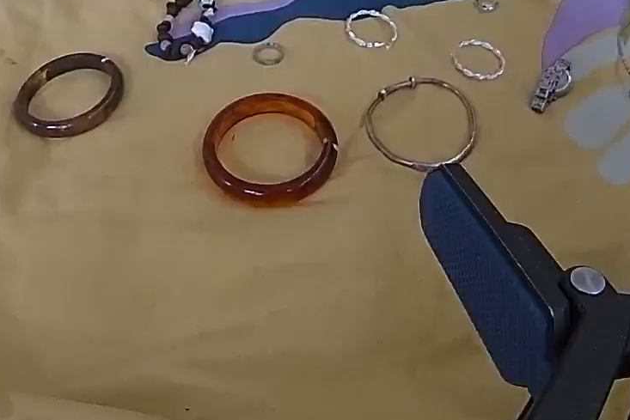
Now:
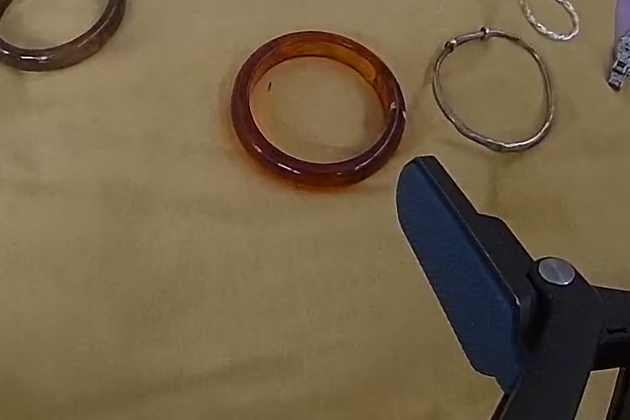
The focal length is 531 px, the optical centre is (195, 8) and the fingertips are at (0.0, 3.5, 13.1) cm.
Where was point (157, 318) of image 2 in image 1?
[145, 303]
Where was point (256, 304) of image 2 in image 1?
[220, 288]
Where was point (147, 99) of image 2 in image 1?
[139, 152]
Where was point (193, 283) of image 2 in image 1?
[173, 277]
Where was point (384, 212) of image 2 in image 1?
[321, 219]
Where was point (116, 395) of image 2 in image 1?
[113, 356]
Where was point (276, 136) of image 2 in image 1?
[236, 171]
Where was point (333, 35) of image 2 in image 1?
[282, 95]
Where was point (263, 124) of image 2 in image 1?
[227, 163]
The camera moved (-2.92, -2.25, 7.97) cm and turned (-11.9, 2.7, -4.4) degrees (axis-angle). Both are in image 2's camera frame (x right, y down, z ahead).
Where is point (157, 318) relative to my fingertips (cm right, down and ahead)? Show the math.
In image 1: (145, 303)
Lens distortion: noticeable, but triangulation still works here
With the camera's turn undone = (145, 303) rotated by (11.9, -2.7, 4.4) degrees = (108, 168)
Shift in y = 168 - 318 = -150 px
Pixels from centre = 168 - 8 = 160 px
Depth = (focal length * move down - pixels from centre * move ahead) / shift = (531 * (-2.25) - 160 * 7.97) / (-150) = (-1194.75 - 1275.2) / (-150) = -2469.95 / (-150) = 16.5 cm
Right of the camera ~ -1.4 cm
Down from the camera ~ 11.0 cm
Offset = (right, down, depth) - fingertips = (-1.4, 11.0, 16.5) - (0.0, 3.5, 13.1) = (-1.4, 7.5, 3.4) cm
Between the fingers? no
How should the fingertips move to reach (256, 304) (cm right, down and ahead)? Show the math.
In image 1: (220, 288)
Lens distortion: noticeable, but triangulation still works here
With the camera's turn undone = (220, 288) rotated by (11.9, -2.7, 4.4) degrees = (178, 159)
Shift in y = 159 - 304 = -145 px
Pixels from centre = 159 - 8 = 151 px
Depth = (focal length * move down - pixels from centre * move ahead) / shift = (531 * (-2.25) - 151 * 7.97) / (-145) = (-1194.75 - 1203.47) / (-145) = -2398.22 / (-145) = 16.5 cm
Right of the camera ~ 2.1 cm
Down from the camera ~ 10.4 cm
Offset = (right, down, depth) - fingertips = (2.1, 10.4, 16.5) - (0.0, 3.5, 13.1) = (2.1, 6.9, 3.4) cm
Between the fingers? no
